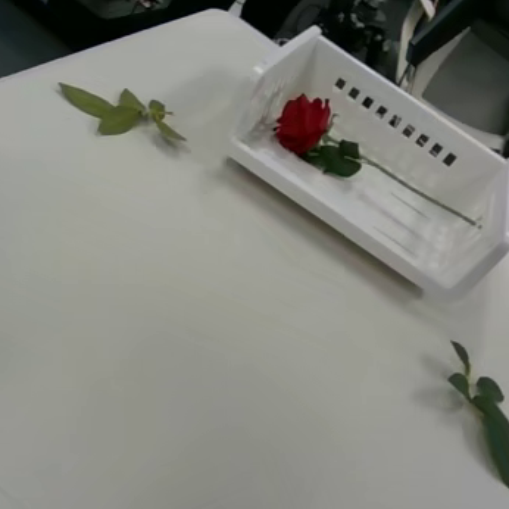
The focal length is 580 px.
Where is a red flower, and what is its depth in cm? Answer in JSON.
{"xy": [300, 125], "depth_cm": 77.0}
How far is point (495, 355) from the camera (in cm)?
70.9
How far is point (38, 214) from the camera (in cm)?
55.5
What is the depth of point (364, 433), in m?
0.542
